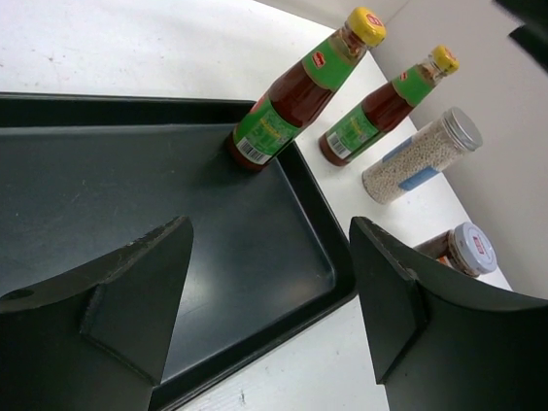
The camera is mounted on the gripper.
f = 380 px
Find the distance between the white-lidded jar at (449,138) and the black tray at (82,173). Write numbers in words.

thirty-eight centimetres

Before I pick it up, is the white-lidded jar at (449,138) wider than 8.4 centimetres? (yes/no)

no

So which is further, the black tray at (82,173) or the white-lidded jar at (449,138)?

the white-lidded jar

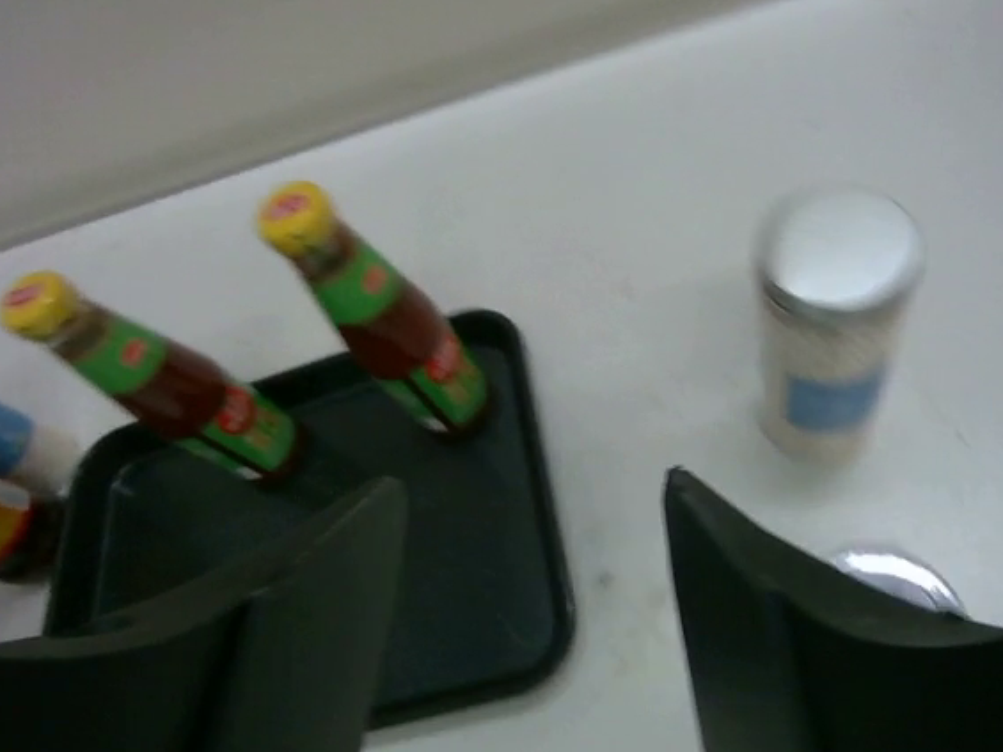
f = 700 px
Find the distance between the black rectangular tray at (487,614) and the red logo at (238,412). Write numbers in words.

nineteen centimetres

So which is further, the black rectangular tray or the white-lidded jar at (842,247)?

the black rectangular tray

